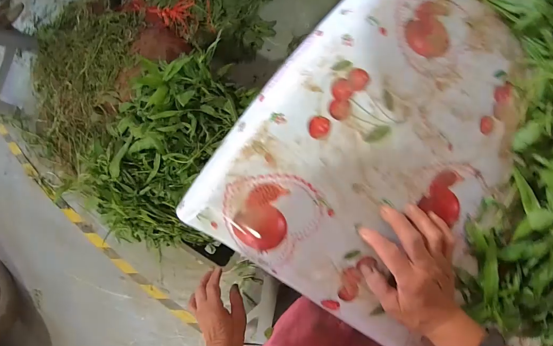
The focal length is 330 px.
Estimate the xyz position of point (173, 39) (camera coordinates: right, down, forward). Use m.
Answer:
(-0.341, -0.437, 0.968)

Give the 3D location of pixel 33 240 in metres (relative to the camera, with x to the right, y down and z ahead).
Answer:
(-1.103, 0.269, 1.148)

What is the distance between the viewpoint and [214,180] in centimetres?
36.6

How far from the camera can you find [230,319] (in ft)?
1.495

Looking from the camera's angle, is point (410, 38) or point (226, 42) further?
point (226, 42)

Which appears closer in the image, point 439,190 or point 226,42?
point 439,190

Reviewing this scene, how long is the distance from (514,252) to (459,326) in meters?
0.126

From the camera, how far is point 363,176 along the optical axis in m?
0.351

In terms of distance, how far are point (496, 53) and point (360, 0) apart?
18.7 centimetres

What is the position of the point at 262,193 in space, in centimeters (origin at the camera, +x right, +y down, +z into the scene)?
(-1.6, 2.2, 35.6)

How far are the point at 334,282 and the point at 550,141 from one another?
0.335 metres

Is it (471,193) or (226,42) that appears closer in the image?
(471,193)

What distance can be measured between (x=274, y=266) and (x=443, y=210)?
21.2 centimetres

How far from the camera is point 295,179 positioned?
35.3 centimetres

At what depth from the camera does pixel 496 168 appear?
0.343m

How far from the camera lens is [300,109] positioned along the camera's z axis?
0.345 metres

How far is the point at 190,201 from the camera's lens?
0.373 metres

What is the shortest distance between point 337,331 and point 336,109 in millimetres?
443

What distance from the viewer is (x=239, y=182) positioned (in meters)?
0.356

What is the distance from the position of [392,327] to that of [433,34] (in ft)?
1.213

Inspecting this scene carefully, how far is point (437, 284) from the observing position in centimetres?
31.4
